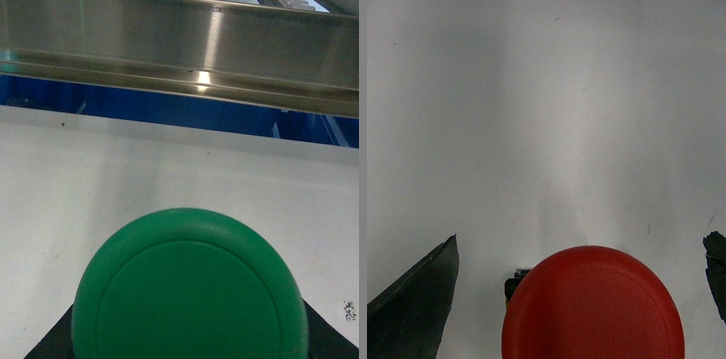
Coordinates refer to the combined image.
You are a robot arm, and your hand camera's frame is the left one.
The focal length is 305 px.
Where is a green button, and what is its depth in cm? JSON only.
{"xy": [189, 289], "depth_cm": 6.3}
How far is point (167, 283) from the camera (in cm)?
6.4
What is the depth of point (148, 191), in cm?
36.6
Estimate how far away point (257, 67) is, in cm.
31.9
